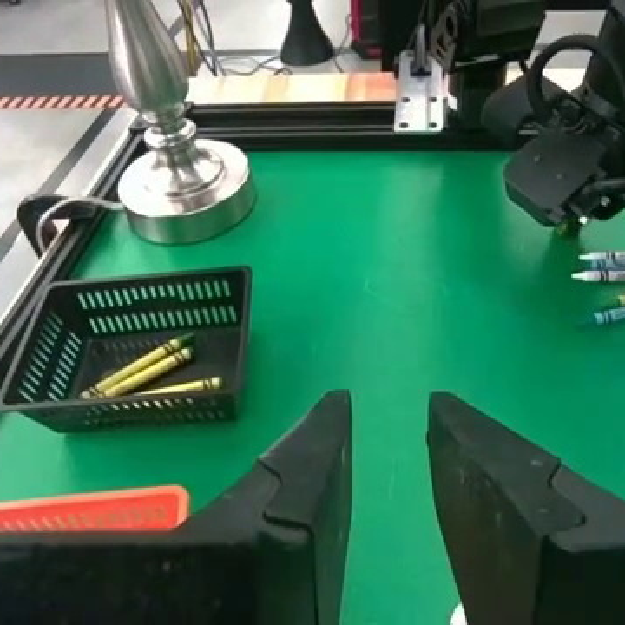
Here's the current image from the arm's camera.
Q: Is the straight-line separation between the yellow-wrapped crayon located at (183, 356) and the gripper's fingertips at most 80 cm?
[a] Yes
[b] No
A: a
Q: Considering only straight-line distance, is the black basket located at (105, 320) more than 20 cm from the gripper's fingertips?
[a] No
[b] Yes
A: b
